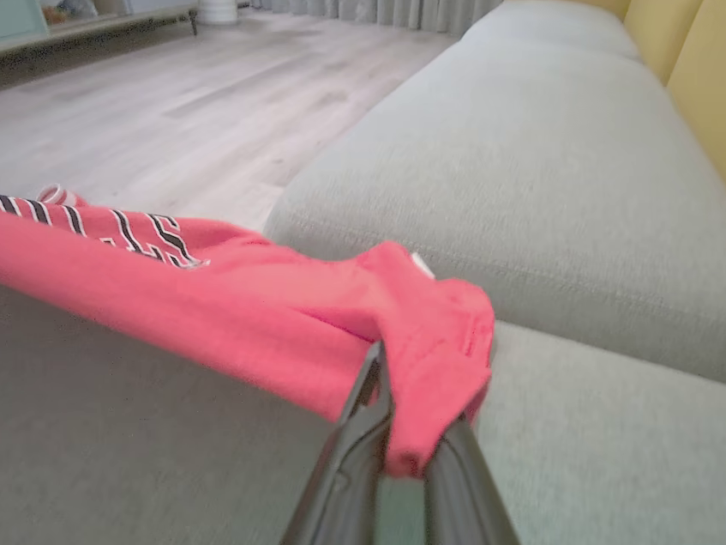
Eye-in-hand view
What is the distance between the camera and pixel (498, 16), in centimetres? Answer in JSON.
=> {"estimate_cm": 159.4}
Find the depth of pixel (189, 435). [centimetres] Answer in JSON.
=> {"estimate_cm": 19.6}
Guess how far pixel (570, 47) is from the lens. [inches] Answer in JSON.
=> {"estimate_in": 43.2}
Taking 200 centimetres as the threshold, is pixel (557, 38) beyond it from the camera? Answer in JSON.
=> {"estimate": false}
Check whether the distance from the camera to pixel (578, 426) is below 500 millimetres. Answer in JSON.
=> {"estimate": true}
